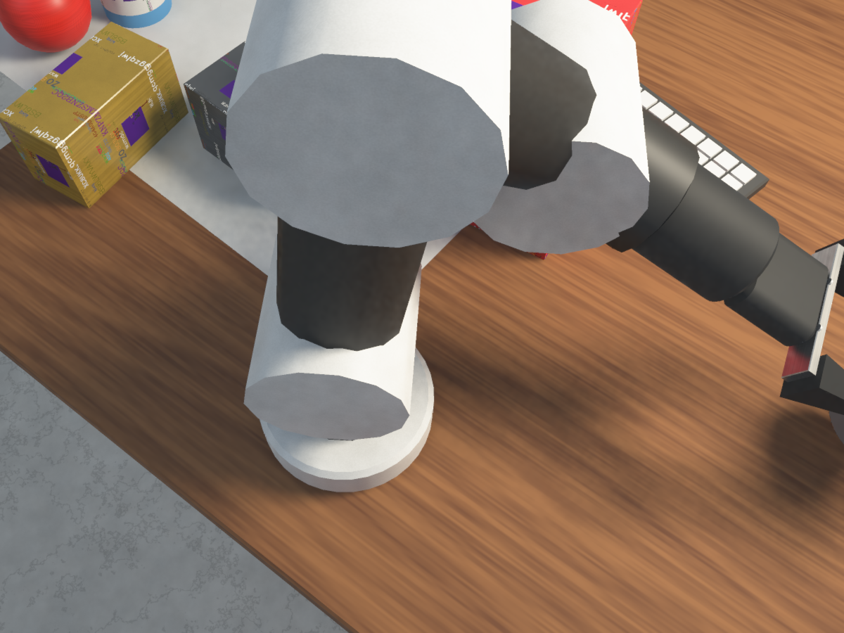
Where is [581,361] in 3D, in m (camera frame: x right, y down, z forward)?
(0.123, 0.035, 0.600)

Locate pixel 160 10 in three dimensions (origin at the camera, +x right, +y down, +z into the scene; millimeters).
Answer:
(-260, -304, 771)

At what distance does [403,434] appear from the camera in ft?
1.734

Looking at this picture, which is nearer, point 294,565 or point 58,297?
point 294,565

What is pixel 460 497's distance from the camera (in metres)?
0.543

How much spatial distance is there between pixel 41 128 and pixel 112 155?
62 millimetres

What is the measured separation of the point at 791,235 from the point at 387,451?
403mm

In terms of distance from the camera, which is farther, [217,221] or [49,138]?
[217,221]

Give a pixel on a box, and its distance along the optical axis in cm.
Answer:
[96, 113], 61.5 cm

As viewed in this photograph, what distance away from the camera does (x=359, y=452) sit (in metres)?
0.521

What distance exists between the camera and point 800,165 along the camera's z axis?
0.706m

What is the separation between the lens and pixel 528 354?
601 mm

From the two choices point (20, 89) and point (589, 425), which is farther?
point (20, 89)

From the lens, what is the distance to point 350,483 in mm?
523

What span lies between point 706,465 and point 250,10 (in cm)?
61.0

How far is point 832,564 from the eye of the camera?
52.8cm

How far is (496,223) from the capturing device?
425 millimetres

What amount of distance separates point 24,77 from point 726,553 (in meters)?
0.730
